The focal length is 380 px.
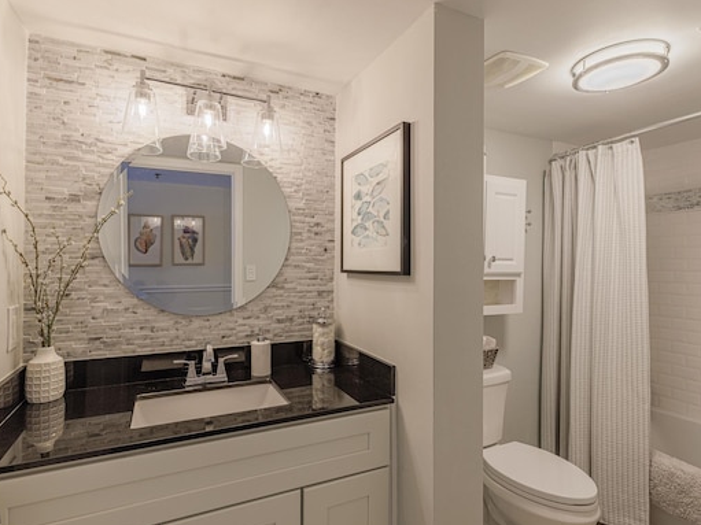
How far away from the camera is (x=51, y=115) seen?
1425 mm

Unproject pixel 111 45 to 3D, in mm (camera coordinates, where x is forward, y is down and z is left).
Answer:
(1486, -845, 931)

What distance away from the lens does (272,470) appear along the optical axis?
1173 millimetres

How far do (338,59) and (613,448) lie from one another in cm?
240

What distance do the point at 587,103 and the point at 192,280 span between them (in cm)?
215

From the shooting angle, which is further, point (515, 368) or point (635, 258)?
point (515, 368)

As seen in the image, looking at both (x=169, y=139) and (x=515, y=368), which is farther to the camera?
(x=515, y=368)

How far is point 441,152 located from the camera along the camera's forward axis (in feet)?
4.07

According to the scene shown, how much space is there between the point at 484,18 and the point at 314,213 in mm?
1052

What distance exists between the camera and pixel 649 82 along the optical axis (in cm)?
176

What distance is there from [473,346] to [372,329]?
17.4 inches

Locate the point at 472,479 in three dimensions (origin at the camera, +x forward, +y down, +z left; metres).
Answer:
(1.31, 0.76, -0.43)

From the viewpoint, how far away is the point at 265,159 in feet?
5.83

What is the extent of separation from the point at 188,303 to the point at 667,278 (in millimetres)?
3040

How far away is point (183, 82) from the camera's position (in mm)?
1638

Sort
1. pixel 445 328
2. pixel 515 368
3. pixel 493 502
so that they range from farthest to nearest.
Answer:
pixel 515 368, pixel 493 502, pixel 445 328

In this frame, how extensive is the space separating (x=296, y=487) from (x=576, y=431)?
1.79 meters

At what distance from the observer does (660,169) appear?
2.66 metres

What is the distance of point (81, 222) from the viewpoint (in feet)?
4.85

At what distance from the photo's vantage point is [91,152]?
149 centimetres

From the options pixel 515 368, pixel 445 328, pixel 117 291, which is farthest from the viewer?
pixel 515 368

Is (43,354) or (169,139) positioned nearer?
(43,354)

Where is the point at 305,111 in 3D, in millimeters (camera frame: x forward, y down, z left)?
(1858, -738, 221)
